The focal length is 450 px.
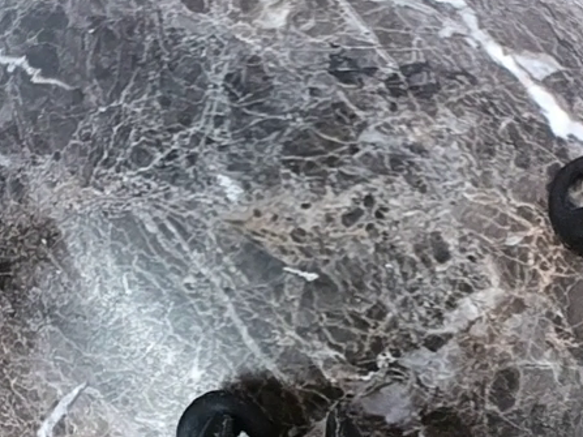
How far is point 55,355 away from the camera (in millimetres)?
122

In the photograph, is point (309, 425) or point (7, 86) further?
point (7, 86)

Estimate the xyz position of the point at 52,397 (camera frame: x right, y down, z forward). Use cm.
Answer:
(-7.5, 5.7, 12.0)

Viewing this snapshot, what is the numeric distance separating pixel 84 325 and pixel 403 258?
0.092m

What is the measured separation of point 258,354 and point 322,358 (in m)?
0.016

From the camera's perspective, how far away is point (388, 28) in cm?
11.3

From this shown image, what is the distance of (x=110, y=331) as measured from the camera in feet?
0.389

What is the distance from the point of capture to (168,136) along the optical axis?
12.2 cm

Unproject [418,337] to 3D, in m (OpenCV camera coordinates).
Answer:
(0.030, 0.028, 0.102)

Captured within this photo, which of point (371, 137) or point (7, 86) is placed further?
point (7, 86)

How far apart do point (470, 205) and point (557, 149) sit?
0.094ft

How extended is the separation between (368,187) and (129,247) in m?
0.067

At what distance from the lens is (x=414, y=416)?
0.100 m

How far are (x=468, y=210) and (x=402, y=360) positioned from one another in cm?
4.0

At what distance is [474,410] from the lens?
9.7 cm

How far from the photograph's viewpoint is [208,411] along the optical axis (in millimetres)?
106

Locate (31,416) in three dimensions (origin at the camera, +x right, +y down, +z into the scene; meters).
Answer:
(-0.085, 0.066, 0.121)

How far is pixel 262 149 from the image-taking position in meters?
0.116

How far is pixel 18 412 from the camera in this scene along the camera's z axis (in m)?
0.122

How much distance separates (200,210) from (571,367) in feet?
0.345
